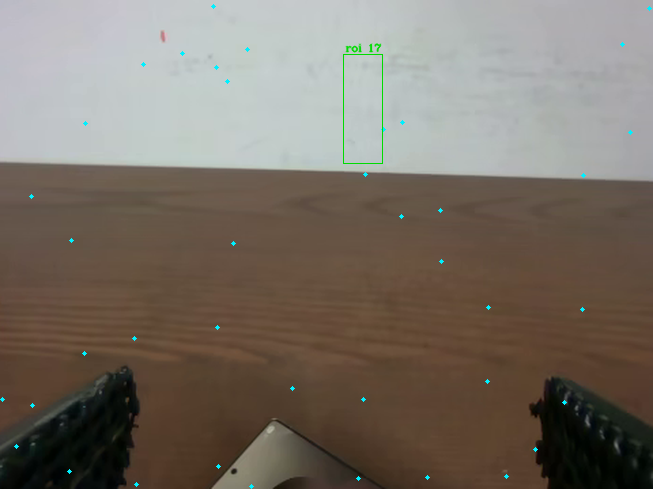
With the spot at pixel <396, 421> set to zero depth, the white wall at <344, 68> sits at 0.27 meters.
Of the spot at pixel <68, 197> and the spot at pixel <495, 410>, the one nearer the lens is the spot at pixel <495, 410>.
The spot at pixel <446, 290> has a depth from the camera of 0.40 meters.
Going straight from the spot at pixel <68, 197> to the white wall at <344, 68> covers 0.37 meters.
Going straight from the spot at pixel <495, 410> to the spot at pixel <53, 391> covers 0.29 meters.
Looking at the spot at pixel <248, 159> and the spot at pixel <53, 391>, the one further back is the spot at pixel <248, 159>.
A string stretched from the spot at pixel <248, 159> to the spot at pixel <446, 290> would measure 0.34 meters.
